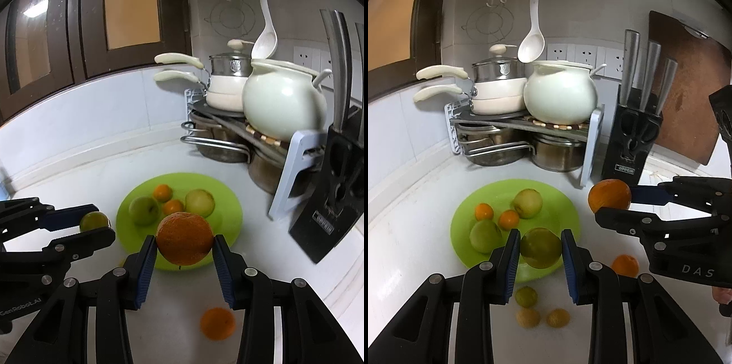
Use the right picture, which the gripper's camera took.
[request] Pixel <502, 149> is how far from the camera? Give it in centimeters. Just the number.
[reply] 37.3
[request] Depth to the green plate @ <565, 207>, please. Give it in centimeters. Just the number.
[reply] 31.0
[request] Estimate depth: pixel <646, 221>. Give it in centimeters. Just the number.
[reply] 10.4
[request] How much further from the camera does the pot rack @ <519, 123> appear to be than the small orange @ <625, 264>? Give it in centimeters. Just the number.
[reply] 14.4
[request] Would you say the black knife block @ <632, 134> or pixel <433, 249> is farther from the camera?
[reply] black knife block @ <632, 134>
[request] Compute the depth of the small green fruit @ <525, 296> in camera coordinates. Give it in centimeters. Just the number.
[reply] 17.3
